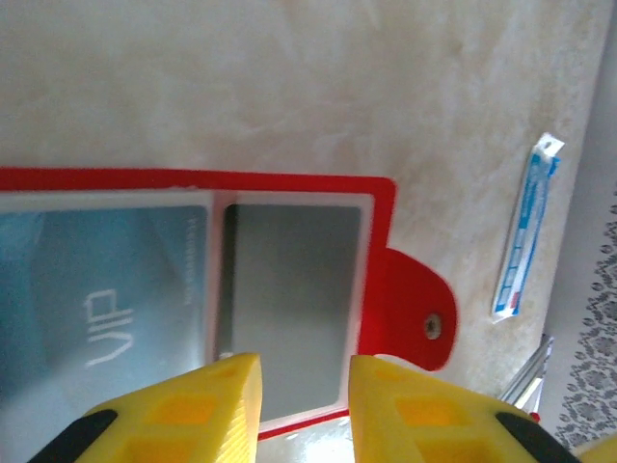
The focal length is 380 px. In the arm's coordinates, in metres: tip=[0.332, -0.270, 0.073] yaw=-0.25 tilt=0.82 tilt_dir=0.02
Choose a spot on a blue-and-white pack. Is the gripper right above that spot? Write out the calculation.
Blue-and-white pack: at (543, 161)
Where the gripper would land: (207, 315)
Offset right in the image ≈ 0.383 m
Offset up in the image ≈ 0.032 m
Image right, in the arm's axes = (cos(yaw), sin(yaw)) = (cos(-0.25), sin(-0.25)) = (0.969, -0.247)
Image up, in the arm's axes = (-sin(yaw), cos(yaw)) = (0.247, 0.969)
Move = offset right · image right + offset up · image up = 0.383 · (0.969, -0.247) + 0.032 · (0.247, 0.969) = (0.379, -0.064) m
New position = tip + move = (0.332, -0.270) + (0.379, -0.064) = (0.711, -0.334) m
Length of the move = √(0.379² + (-0.064)²) = 0.384 m
Lined up (within 0.02 m)? 0.384 ≥ 0.02, so no
